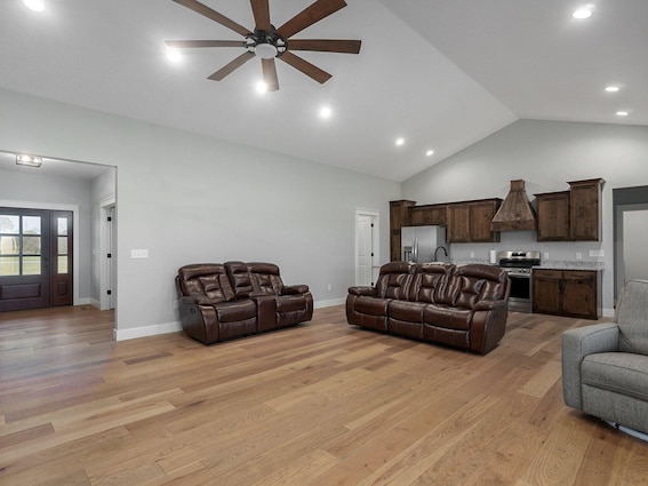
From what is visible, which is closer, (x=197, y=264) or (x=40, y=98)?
(x=40, y=98)

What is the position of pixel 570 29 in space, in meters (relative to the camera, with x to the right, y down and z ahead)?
(2.35, -2.03, 3.35)

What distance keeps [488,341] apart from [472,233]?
4.04m

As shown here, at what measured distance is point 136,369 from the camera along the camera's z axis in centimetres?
354

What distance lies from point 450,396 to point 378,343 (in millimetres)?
1605

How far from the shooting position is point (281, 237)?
6.53 m

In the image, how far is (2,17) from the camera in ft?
9.98

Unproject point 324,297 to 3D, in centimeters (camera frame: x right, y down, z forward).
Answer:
(0, 114, 726)

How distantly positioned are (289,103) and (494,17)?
106 inches

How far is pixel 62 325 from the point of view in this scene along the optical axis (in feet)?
18.3

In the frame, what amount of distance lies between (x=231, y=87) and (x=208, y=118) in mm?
810

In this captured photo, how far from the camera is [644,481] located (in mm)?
1877

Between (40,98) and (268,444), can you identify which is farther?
(40,98)

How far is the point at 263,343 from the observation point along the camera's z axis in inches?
178

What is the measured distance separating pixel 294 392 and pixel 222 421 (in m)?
0.69

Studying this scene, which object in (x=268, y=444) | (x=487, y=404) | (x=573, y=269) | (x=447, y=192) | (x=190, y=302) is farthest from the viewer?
(x=447, y=192)

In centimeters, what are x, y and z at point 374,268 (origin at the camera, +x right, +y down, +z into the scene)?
(121, 61, 846)

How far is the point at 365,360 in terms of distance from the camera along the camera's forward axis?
3842mm

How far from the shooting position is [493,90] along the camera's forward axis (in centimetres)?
559

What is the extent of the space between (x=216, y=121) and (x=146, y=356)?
3361mm

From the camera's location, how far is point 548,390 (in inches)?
121

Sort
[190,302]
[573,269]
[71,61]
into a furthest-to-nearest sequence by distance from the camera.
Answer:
1. [573,269]
2. [190,302]
3. [71,61]
